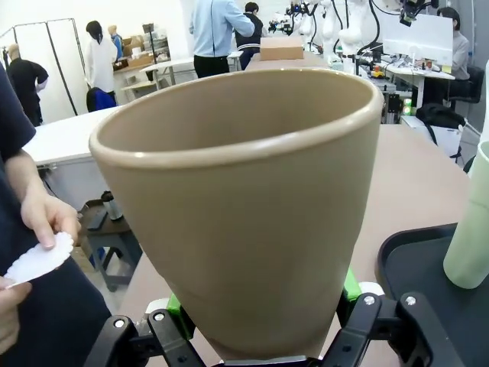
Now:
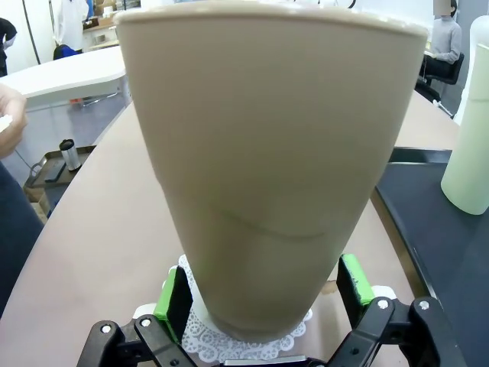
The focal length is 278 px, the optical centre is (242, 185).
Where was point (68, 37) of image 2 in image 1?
[99, 79]
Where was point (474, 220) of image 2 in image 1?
[469, 294]
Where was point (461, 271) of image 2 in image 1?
hidden
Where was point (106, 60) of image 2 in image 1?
hidden
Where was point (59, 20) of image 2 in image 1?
[90, 63]
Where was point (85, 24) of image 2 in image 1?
[115, 65]
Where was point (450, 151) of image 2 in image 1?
[455, 226]
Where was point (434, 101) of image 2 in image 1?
[460, 127]
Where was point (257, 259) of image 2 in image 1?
out of view
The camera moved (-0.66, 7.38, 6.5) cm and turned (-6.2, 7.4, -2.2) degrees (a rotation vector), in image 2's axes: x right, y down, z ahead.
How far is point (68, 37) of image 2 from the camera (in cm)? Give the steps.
Same point in image 1: (99, 79)
Lens distortion: too large to triangulate
Estimated depth: about 269.5 cm
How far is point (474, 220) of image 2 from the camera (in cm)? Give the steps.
Same point in image 1: (469, 294)
Lens distortion: too large to triangulate
Estimated depth: about 20.8 cm
